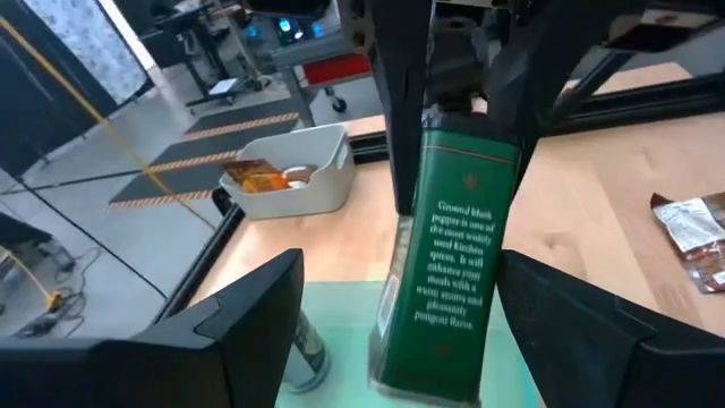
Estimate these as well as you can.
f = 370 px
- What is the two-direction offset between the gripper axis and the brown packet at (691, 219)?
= right: 0.312 m and down: 0.078 m
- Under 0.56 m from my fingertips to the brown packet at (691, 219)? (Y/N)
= Y
